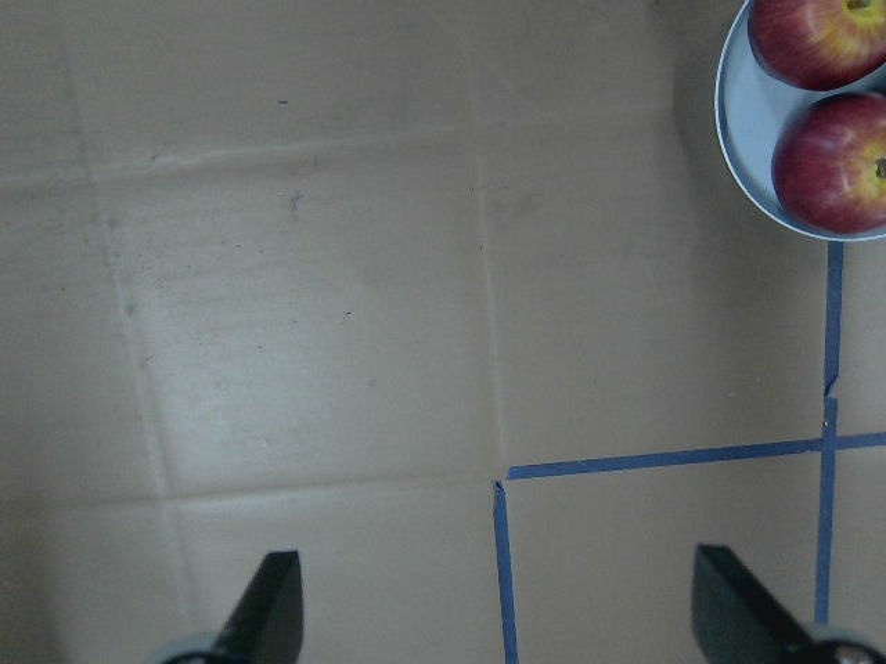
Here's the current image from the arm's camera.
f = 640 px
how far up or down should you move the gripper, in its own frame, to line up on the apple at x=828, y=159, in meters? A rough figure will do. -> Up by 0.13 meters
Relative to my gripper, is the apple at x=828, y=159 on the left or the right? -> Right
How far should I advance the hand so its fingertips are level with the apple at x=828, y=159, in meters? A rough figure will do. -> 0.21 meters
